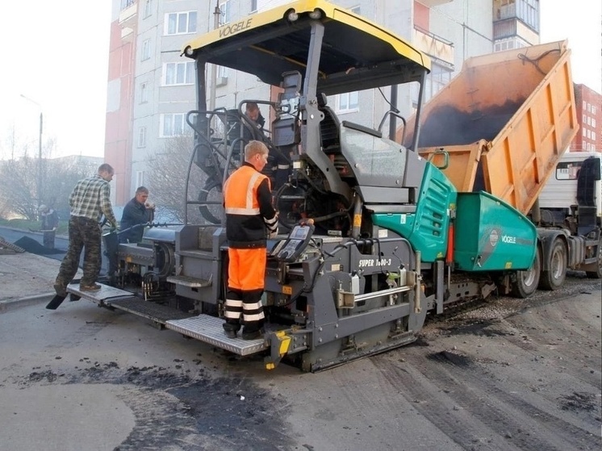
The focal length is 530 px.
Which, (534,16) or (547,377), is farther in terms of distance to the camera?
(534,16)

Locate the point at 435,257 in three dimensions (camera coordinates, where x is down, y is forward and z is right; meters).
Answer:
(0.33, 5.32, 1.36)

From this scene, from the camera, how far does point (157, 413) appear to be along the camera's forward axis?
332 centimetres

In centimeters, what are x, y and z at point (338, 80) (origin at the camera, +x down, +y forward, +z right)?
(-152, 550, 39)

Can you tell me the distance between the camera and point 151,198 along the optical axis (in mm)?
16281

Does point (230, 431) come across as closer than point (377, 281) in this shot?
Yes

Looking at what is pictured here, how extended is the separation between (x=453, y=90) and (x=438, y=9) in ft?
20.9

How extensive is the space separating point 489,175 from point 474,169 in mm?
290

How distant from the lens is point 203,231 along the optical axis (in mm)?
4902

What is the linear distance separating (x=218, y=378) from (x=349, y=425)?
3.92 feet

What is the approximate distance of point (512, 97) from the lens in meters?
7.60

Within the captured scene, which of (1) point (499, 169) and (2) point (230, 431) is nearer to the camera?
(2) point (230, 431)

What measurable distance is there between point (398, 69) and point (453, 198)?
1.49 meters

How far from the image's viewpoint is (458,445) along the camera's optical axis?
3020mm

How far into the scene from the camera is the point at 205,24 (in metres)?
14.1

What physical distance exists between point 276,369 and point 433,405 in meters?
1.26

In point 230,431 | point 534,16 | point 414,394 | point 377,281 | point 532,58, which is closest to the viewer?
point 230,431

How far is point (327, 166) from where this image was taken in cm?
418

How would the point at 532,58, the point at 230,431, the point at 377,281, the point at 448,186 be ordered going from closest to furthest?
the point at 230,431 < the point at 377,281 < the point at 448,186 < the point at 532,58

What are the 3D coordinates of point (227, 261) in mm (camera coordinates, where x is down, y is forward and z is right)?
(303, 4387, -616)

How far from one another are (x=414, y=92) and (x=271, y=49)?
159cm

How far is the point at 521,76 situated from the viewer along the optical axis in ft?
25.2

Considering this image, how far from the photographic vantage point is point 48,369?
4141 mm
